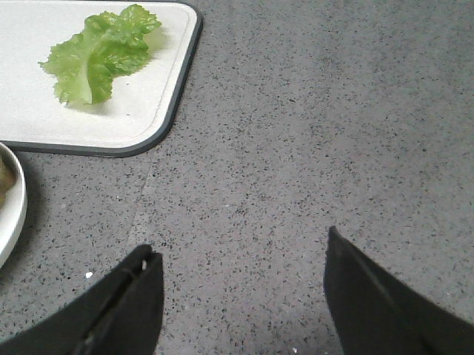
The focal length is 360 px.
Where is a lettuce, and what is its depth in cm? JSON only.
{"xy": [109, 49], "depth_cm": 38.9}
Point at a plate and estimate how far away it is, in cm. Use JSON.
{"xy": [13, 208], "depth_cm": 29.6}
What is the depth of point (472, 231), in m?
0.272
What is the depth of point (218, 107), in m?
0.363
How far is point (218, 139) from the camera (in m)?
0.338
